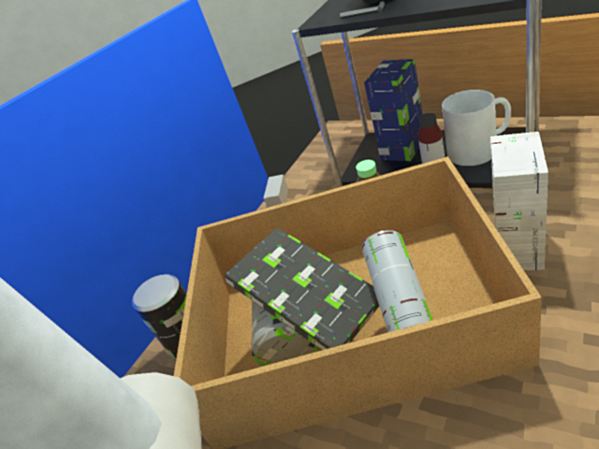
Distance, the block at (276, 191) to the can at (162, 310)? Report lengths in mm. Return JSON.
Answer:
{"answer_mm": 363}
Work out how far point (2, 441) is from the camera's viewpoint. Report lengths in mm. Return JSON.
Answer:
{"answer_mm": 307}
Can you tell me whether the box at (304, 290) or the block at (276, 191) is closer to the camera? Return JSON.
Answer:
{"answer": "box"}
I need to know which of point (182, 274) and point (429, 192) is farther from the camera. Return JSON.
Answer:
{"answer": "point (182, 274)"}
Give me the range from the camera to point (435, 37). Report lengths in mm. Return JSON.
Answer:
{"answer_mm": 1012}
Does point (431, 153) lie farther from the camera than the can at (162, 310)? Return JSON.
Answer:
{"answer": true}
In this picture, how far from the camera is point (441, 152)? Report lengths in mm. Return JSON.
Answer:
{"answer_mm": 855}
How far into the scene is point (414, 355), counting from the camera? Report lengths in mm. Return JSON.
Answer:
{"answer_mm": 510}
